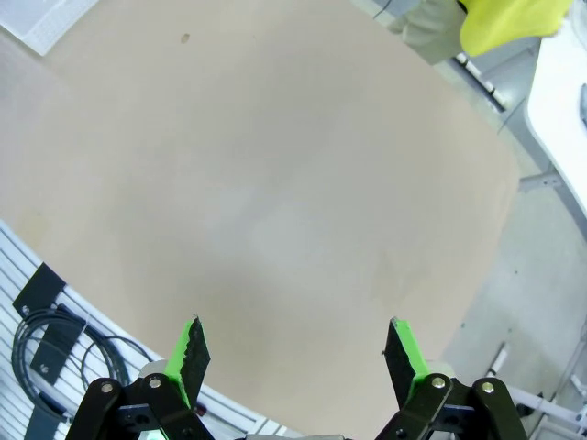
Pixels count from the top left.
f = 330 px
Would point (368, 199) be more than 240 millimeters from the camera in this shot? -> Yes
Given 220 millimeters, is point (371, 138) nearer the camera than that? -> No
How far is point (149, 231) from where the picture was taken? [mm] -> 378 millimeters
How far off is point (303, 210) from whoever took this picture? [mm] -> 423 millimeters
